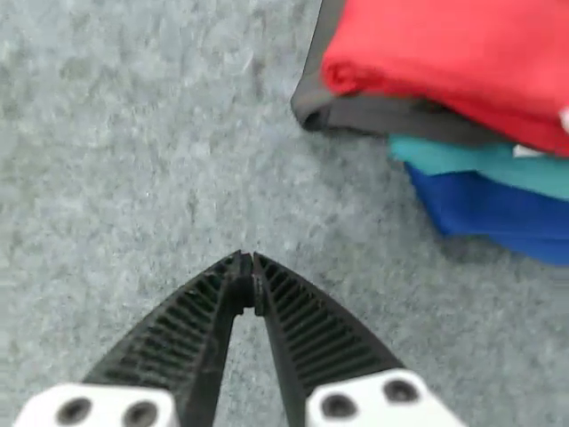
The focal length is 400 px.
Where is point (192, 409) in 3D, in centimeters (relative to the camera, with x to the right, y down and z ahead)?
(-1.7, 4.0, 8.0)

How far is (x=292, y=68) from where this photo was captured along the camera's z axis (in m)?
0.201

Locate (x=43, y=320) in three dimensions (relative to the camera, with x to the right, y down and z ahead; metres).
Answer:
(-0.098, 0.047, 0.168)

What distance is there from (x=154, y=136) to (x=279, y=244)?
7.7 centimetres

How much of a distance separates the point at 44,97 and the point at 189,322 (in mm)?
148

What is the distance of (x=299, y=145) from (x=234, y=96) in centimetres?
3.9

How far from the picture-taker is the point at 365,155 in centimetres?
19.5

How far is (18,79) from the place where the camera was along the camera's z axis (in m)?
0.189

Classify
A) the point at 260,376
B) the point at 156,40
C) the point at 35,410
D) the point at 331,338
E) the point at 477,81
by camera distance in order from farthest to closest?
the point at 156,40 > the point at 260,376 > the point at 477,81 > the point at 331,338 > the point at 35,410

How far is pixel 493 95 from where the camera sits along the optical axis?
121mm

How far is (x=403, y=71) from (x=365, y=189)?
75mm

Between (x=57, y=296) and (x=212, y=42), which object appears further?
(x=212, y=42)

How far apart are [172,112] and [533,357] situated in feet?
0.650

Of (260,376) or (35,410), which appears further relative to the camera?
(260,376)

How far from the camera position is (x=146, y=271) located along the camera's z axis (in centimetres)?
17.5

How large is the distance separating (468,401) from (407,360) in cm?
3.0

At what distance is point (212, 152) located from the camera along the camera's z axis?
18.8 centimetres

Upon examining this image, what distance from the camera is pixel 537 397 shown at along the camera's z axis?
0.176m

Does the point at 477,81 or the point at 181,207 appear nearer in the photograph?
the point at 477,81

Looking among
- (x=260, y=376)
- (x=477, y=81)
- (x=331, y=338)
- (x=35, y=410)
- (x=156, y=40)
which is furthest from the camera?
(x=156, y=40)

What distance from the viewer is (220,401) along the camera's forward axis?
166mm

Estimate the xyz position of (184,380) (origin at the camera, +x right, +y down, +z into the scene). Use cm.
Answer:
(-1.9, 3.5, 8.2)

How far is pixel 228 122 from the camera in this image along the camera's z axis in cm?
19.2
